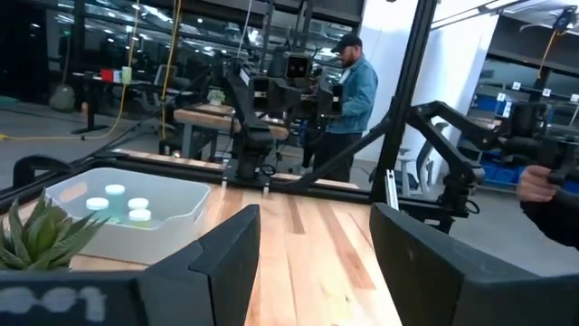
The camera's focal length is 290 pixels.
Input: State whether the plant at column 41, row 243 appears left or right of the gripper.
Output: Should be left.
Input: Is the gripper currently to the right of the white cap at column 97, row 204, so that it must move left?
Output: yep
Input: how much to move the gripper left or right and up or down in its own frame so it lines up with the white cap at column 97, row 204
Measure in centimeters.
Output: Shift 28.1cm to the left and 13.3cm down.
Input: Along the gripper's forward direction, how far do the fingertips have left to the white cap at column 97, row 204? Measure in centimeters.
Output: 26.3cm more.
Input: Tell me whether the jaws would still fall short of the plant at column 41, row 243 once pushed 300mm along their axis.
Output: nope
